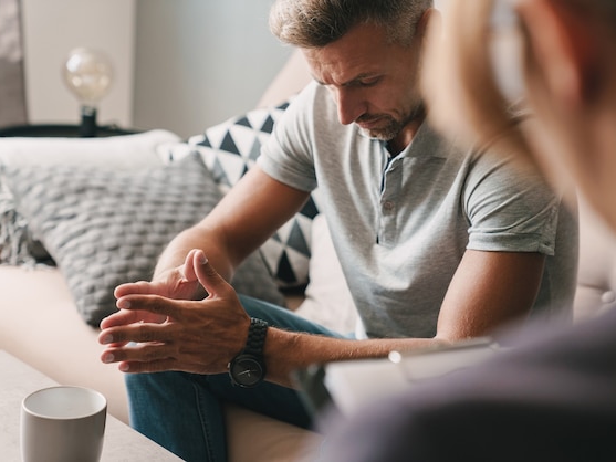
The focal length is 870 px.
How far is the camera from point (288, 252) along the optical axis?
6.63 ft

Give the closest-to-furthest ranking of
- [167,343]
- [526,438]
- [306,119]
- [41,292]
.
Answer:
[526,438] < [167,343] < [306,119] < [41,292]

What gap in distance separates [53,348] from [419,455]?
1348 mm

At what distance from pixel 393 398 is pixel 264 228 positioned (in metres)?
1.16

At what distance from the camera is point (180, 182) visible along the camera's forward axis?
203 cm

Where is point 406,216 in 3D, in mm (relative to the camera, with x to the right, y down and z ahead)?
(161, -24, 1416)

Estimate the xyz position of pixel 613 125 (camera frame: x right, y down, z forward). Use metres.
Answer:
(0.16, -0.06, 0.46)

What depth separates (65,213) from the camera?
1.89 meters

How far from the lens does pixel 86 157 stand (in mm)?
2128

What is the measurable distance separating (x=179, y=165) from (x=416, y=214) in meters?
0.87

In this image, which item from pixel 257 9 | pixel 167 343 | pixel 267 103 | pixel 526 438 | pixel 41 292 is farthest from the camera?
pixel 257 9

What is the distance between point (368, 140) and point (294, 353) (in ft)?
1.38

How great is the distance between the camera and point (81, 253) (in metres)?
1.81

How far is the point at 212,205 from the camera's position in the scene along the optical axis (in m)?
1.99

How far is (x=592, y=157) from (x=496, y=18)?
0.10 metres

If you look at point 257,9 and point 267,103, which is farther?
point 257,9

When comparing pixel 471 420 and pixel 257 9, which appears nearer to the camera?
pixel 471 420

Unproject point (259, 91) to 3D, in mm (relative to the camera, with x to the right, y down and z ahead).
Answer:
(-165, -474, 2939)

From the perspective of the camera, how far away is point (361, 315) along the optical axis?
1.52 meters

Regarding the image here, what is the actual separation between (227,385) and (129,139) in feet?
3.46

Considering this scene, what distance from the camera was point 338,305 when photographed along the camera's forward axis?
5.92 feet

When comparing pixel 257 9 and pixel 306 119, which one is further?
pixel 257 9

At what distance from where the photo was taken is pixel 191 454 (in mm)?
1372
